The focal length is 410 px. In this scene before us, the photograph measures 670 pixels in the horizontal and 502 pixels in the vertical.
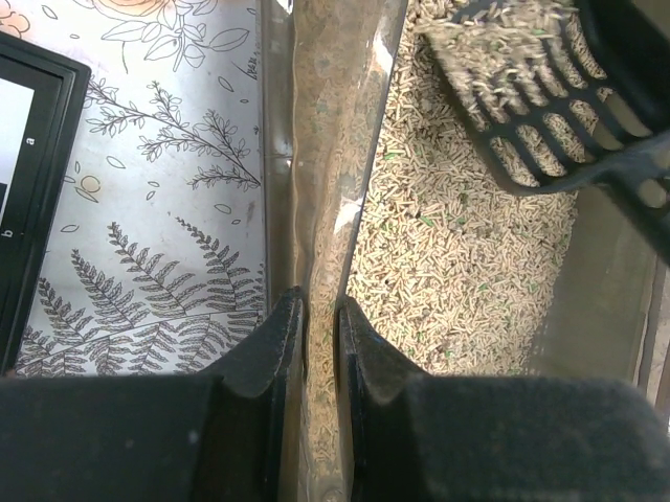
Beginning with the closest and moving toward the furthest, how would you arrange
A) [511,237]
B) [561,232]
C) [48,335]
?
[48,335]
[511,237]
[561,232]

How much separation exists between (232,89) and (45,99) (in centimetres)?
7.8

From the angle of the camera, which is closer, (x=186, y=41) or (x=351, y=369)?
(x=351, y=369)

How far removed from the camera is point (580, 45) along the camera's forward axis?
22.5 cm

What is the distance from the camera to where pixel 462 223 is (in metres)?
0.255

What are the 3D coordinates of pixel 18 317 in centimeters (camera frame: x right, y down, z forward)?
(-12.0, 2.4, 15.7)

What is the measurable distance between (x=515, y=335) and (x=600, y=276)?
0.232 ft

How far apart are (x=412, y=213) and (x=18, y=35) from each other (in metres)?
0.199

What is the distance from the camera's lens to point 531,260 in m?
0.290

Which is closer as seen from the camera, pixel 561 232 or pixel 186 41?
pixel 186 41

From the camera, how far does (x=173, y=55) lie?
18.3cm

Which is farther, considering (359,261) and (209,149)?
(359,261)

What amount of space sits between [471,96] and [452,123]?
21mm

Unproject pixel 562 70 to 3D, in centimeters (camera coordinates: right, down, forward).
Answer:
(12.9, -10.1, 22.2)

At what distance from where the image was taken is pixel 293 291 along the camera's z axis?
0.138m

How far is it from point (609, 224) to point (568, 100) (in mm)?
116

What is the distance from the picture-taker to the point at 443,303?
26.2cm

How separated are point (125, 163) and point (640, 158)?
0.752ft

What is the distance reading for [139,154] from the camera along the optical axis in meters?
0.184

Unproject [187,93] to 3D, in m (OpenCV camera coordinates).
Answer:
(-0.064, -0.075, 0.189)

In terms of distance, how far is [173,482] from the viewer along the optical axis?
31 millimetres

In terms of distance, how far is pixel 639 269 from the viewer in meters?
0.265

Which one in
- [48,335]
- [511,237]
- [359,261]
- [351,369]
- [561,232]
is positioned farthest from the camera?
[561,232]
